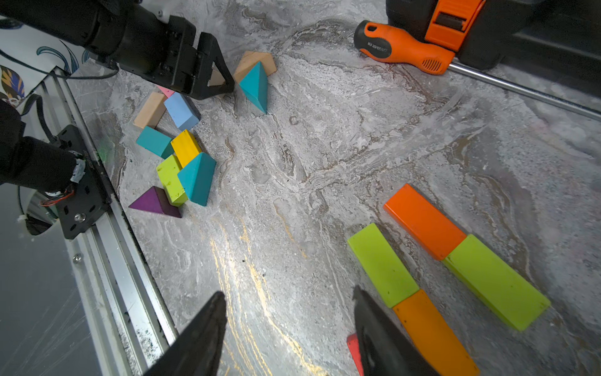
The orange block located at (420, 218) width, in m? Approximately 0.030 m.
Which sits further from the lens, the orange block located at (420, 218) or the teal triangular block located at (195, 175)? It's the teal triangular block.
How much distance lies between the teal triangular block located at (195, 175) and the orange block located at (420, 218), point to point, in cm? Roughly 23.6 cm in a straight line.
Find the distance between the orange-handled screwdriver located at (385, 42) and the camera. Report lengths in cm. Roughly 23.4 cm.
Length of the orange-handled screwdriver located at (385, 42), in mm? I'd say 107 mm.
